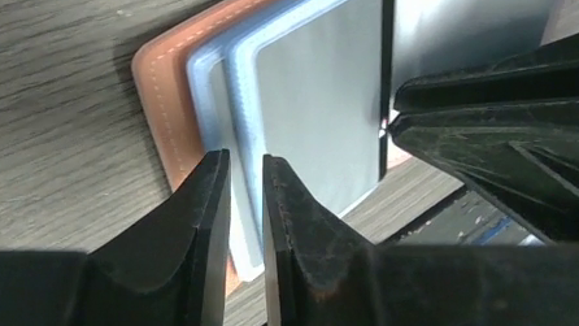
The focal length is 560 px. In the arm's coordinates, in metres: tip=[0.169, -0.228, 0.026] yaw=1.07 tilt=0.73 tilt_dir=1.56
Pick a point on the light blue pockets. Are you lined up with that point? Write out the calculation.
Light blue pockets: pixel (216, 86)
Where the gripper would land if it went straight down: (231, 155)
Offset right in the image ≈ -0.004 m
Offset up in the image ≈ 0.023 m
Image right, in the arm's axes = (cos(yaw), sin(yaw)) = (cos(1.07), sin(1.07)) = (0.480, 0.877)
Image up, in the arm's axes = (-sin(yaw), cos(yaw)) = (-0.877, 0.480)
Move = offset right × image right + offset up × image up = -0.004 × (0.480, 0.877) + 0.023 × (-0.877, 0.480) = (-0.022, 0.008) m
Target = tip + move = (0.169, -0.228) + (-0.022, 0.008) = (0.147, -0.220) m
Distance to move = √((-0.022)² + 0.008²) = 0.023 m
Lined up (within 0.02 m)? 0.023 ≥ 0.02, so no
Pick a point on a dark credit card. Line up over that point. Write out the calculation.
Dark credit card: pixel (320, 105)
Where the gripper would land if it went straight down: (231, 155)
Offset right in the image ≈ 0.032 m
Offset up in the image ≈ 0.005 m
Image right, in the arm's axes = (cos(yaw), sin(yaw)) = (cos(1.07), sin(1.07)) = (0.480, 0.877)
Image up, in the arm's axes = (-sin(yaw), cos(yaw)) = (-0.877, 0.480)
Move = offset right × image right + offset up × image up = 0.032 × (0.480, 0.877) + 0.005 × (-0.877, 0.480) = (0.011, 0.030) m
Target = tip + move = (0.169, -0.228) + (0.011, 0.030) = (0.180, -0.198) m
Distance to move = √(0.011² + 0.030²) = 0.032 m
Lined up before moving (within 0.02 m)? 0.032 ≥ 0.02, so no
